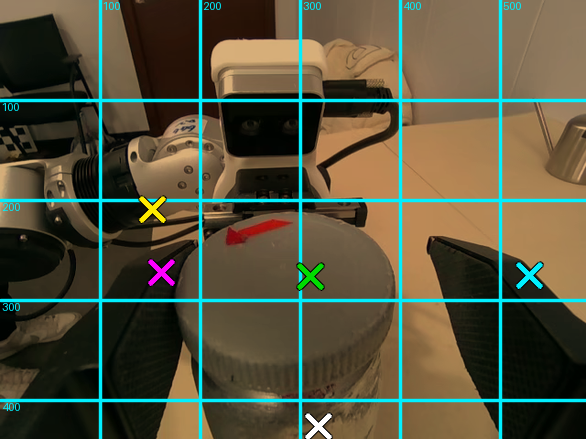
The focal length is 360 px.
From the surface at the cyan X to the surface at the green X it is 0.044 meters.
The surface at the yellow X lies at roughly 0.253 meters from the camera.
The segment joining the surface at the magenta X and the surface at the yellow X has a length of 0.192 meters.
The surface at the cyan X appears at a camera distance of 0.070 meters.
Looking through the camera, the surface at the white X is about 0.073 meters away.
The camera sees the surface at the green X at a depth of 0.080 meters.
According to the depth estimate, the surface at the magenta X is 0.074 meters from the camera.
